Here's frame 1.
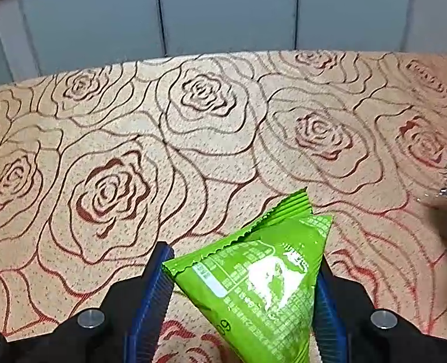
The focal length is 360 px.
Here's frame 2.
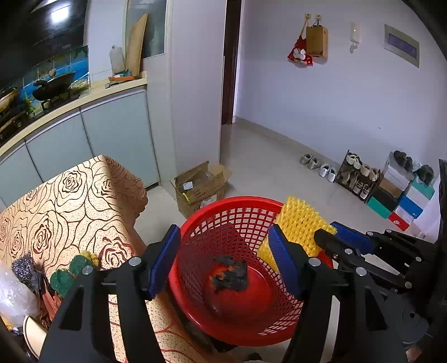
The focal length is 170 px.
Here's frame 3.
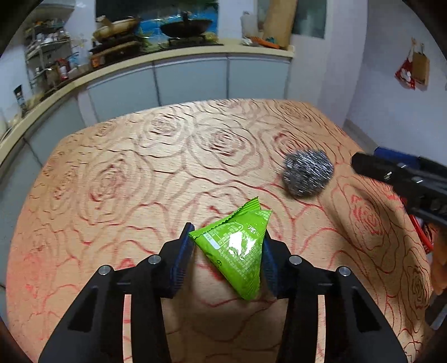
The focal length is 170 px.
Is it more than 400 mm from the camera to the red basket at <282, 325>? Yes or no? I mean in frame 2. no
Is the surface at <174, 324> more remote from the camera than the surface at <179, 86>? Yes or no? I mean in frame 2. no
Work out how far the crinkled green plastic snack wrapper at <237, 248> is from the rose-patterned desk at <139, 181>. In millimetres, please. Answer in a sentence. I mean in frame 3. From the crinkled green plastic snack wrapper at <237, 248> to the rose-patterned desk at <139, 181> it is 145 mm.
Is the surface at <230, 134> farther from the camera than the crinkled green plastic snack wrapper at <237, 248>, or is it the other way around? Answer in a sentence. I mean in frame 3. Of the pair the surface at <230, 134> and the crinkled green plastic snack wrapper at <237, 248>, the one farther out is the surface at <230, 134>.
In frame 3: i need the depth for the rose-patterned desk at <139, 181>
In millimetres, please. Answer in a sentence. The rose-patterned desk at <139, 181> lies at roughly 186 mm from the camera.
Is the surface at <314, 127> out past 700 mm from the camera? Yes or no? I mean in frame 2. yes
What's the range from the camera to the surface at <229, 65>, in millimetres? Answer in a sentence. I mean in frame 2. Looking through the camera, the surface at <229, 65> is about 1704 mm away.
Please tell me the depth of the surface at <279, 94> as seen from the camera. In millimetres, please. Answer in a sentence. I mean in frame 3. Along the camera's viewing axis, the surface at <279, 94> is 904 mm out.
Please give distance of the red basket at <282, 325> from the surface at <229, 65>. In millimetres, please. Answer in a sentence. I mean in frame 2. The Euclidean distance from the red basket at <282, 325> to the surface at <229, 65> measures 2227 mm.
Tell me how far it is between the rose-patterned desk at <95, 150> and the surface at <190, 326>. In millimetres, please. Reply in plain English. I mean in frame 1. Straight-line distance, the rose-patterned desk at <95, 150> to the surface at <190, 326>: 171 mm.
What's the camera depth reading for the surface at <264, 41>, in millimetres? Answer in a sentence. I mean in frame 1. The depth of the surface at <264, 41> is 921 mm.
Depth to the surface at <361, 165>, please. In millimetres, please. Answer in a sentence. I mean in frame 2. The range from the camera to the surface at <361, 165> is 1171 mm.
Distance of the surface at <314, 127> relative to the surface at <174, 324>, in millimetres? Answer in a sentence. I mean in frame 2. The 3D distance between the surface at <174, 324> and the surface at <314, 127> comes to 1871 mm.
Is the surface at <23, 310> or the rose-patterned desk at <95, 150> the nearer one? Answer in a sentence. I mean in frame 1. Between the surface at <23, 310> and the rose-patterned desk at <95, 150>, the one closer to the camera is the surface at <23, 310>.
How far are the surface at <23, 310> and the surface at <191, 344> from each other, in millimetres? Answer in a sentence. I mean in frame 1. A straight line from the surface at <23, 310> to the surface at <191, 344> would be 105 mm long.
